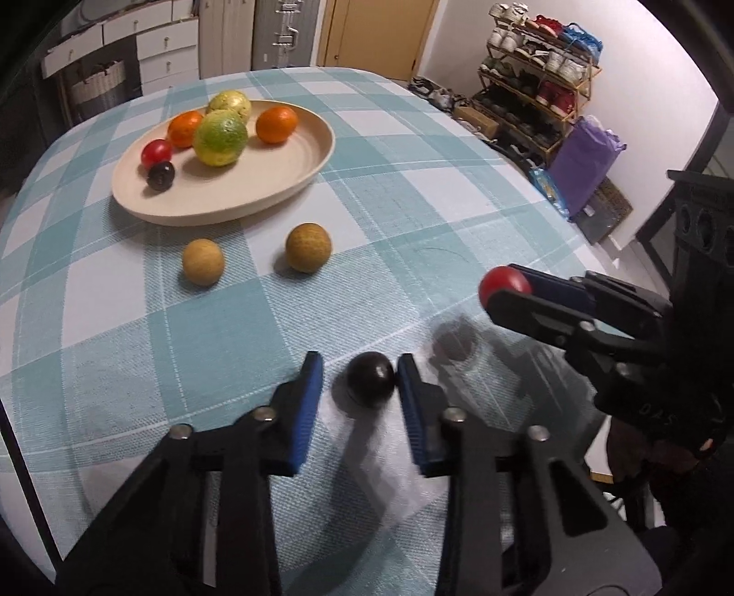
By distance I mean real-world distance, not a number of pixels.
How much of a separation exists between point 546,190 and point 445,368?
1.081 meters

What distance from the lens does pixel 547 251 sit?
0.270 metres

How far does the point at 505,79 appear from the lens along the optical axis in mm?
1316

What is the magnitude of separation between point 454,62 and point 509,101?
36.95 inches

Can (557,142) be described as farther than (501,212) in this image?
Yes

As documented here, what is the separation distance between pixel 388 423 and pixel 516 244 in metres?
0.225

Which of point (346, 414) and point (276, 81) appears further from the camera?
point (276, 81)

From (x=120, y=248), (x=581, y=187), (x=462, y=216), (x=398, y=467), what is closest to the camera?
(x=398, y=467)

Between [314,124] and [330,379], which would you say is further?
[314,124]

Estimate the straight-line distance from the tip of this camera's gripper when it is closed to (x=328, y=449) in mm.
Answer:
54

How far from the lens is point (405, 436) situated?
14.3 centimetres

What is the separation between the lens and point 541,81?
1.144 meters

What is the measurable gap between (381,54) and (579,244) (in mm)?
2731

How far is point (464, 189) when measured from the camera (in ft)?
0.968

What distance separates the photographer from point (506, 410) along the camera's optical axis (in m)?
0.160

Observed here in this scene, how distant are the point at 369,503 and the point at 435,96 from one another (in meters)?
2.551

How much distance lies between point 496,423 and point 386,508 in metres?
0.089

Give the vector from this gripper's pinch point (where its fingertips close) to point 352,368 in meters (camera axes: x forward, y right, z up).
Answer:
(0.006, -0.003, -0.005)

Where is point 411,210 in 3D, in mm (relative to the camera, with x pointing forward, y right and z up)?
(252, 47, 71)

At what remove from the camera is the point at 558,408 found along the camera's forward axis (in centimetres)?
16.5

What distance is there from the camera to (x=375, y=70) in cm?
214.1

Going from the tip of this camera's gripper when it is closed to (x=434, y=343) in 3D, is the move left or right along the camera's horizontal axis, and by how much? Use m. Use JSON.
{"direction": "right", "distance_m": 0.049}

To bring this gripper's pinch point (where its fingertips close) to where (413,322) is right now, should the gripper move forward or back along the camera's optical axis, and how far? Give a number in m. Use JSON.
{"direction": "forward", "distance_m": 0.056}

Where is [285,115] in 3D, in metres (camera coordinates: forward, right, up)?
(0.244, -0.077, 0.176)

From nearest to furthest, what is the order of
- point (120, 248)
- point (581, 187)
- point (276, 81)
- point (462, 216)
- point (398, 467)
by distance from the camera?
point (398, 467)
point (120, 248)
point (462, 216)
point (276, 81)
point (581, 187)

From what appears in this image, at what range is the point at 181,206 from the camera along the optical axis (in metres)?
0.201

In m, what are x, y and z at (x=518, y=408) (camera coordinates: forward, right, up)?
(0.162, 0.111, -0.085)
